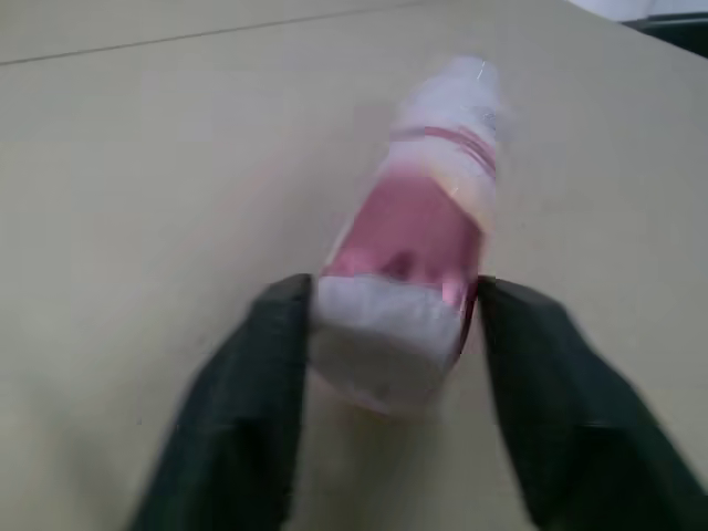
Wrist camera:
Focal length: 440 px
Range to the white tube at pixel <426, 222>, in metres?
Around 0.093 metres

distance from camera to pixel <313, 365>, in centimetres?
Around 9.6 centimetres

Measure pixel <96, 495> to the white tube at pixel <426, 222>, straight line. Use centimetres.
Around 8.5 centimetres

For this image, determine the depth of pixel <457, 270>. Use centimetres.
Around 8.8 centimetres

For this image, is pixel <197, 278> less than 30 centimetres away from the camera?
Yes

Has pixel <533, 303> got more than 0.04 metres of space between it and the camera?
Yes

